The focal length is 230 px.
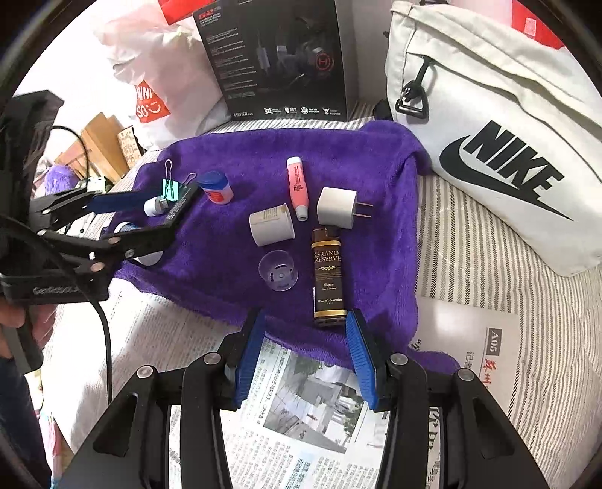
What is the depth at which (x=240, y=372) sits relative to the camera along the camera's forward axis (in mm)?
73

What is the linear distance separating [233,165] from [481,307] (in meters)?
0.31

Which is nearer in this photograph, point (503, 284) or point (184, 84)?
point (503, 284)

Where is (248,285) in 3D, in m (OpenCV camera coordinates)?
(-0.047, 0.024, 0.183)

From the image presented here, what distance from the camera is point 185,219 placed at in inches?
9.33

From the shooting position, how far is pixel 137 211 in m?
0.24

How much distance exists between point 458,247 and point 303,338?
15.5cm

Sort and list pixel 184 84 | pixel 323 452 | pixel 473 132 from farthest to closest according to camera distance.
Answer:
pixel 184 84, pixel 473 132, pixel 323 452

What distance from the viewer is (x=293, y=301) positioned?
0.558 feet

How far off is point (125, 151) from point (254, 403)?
93.3cm

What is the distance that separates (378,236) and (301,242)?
2.54 inches

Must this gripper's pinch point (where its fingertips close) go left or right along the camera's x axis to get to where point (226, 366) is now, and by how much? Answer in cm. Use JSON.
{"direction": "left", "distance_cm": 3.0}

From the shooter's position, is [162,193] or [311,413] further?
[162,193]

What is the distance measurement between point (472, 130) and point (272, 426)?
0.28m

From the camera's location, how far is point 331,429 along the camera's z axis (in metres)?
0.12

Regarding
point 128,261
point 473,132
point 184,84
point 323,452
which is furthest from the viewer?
point 184,84

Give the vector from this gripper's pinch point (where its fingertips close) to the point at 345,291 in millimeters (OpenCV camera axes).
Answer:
(28, -11, 35)

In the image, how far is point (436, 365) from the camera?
108 mm

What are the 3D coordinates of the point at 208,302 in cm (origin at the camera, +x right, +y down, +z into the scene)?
(-6.5, 3.1, 14.3)

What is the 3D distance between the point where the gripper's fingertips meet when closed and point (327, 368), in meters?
0.05

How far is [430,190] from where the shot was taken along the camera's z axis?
21.0cm

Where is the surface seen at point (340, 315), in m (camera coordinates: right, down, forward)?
(0.023, 0.039, 0.149)

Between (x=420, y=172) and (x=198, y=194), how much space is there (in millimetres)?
251

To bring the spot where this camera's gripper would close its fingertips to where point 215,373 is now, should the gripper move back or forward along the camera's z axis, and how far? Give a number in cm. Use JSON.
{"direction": "back", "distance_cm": 5.9}

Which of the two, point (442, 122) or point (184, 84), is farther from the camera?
point (184, 84)

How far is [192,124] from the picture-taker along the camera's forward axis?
0.33 meters

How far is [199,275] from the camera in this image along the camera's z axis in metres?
0.20
